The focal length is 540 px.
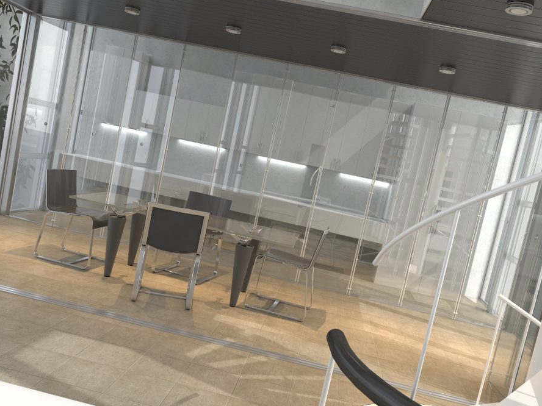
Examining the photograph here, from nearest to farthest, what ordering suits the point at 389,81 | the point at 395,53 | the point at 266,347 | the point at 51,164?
the point at 266,347, the point at 395,53, the point at 389,81, the point at 51,164

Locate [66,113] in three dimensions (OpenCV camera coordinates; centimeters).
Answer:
(-267, -117, 709)

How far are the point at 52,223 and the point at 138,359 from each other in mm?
4177

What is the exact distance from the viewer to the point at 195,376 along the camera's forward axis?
357 centimetres

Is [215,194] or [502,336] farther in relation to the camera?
[215,194]

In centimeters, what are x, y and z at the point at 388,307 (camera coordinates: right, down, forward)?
(144, 128, 662)

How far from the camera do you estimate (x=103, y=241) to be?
7.00m

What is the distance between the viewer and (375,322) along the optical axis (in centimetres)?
580

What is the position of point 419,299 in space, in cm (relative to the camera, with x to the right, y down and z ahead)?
(186, 121, 675)

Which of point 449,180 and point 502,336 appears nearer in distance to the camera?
point 502,336

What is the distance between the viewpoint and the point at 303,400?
3539mm

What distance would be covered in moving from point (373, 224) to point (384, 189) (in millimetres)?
445

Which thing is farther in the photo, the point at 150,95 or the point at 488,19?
the point at 150,95

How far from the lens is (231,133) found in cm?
690

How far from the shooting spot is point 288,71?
6725 mm

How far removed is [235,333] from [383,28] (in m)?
2.77

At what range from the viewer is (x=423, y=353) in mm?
2234

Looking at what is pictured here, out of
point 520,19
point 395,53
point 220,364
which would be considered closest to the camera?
point 520,19

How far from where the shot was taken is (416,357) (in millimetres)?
4917

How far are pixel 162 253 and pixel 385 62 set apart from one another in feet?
11.9

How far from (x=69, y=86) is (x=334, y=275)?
13.8 ft

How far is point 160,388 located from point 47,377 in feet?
2.15

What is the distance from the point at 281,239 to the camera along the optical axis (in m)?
5.34
